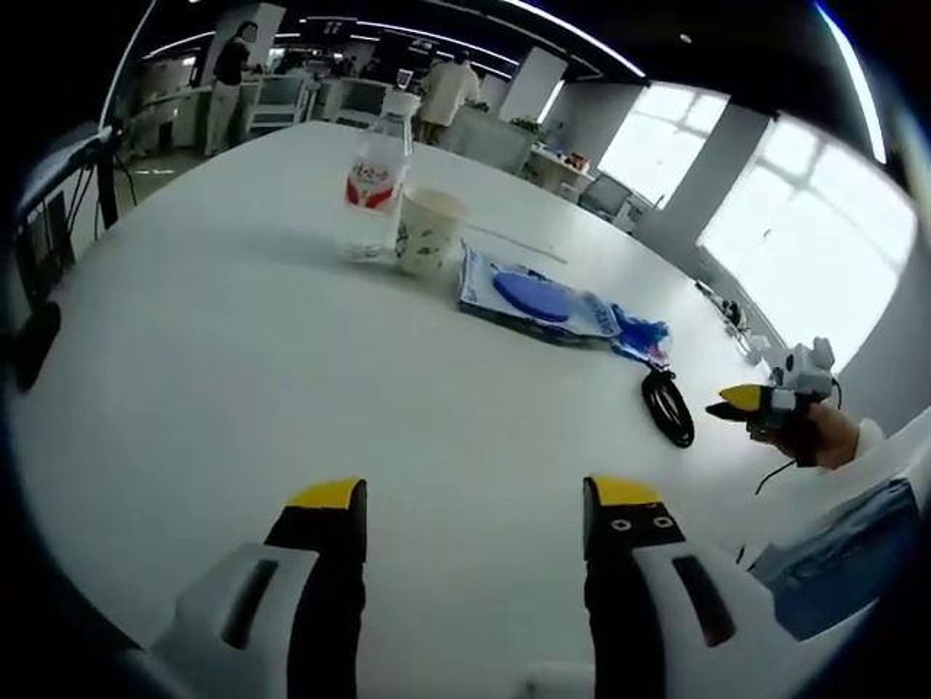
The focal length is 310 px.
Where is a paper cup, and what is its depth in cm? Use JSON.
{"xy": [428, 229], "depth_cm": 27.1}
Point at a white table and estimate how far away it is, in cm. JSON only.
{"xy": [218, 364], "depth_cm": 16.2}
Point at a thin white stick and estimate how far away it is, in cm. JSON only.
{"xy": [521, 245], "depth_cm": 49.5}
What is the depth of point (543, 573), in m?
0.158
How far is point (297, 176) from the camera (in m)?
0.388
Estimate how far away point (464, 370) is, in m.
0.255
